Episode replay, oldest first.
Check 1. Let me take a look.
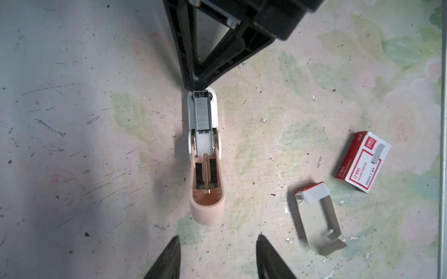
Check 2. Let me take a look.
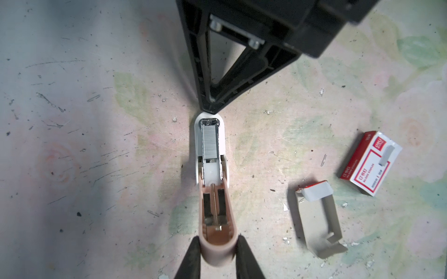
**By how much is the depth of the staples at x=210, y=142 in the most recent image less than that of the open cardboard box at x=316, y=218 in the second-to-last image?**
3.7 cm

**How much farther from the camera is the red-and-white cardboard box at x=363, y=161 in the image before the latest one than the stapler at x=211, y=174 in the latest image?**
2.8 cm

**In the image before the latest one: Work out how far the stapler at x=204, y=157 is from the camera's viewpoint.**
About 12.4 cm

